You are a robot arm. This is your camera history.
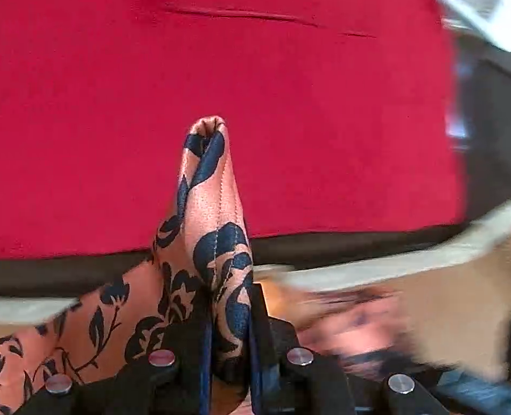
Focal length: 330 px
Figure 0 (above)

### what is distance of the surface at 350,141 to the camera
55.5 cm

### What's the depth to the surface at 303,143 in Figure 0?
52.1 cm

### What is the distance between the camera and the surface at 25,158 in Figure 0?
36.7 cm

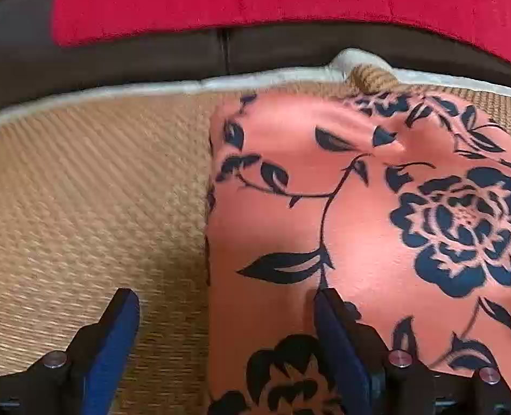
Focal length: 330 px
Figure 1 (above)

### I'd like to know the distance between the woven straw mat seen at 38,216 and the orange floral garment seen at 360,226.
22.5 cm

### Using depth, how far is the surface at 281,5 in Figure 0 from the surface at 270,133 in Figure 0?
23.4 cm

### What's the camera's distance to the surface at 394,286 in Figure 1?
12.8 cm

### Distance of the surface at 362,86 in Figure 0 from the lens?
56.1 cm

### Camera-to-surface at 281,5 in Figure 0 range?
49.2 cm

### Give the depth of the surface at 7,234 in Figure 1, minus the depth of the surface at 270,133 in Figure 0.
-29.3 cm

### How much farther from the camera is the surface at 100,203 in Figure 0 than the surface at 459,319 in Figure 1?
30.1 cm

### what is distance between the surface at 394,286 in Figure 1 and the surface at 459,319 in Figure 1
3.5 cm

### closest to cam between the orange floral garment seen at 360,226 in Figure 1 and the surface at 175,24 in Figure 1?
the orange floral garment seen at 360,226 in Figure 1

